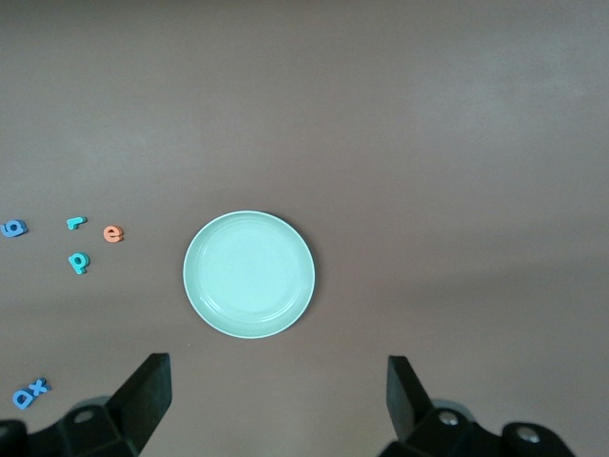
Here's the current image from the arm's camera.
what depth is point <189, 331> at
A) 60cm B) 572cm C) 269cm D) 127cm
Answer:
A)
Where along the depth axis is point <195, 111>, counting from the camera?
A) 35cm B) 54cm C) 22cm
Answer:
B)
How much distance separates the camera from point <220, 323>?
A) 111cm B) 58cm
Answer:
B)
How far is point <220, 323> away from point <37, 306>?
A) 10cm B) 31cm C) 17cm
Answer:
B)
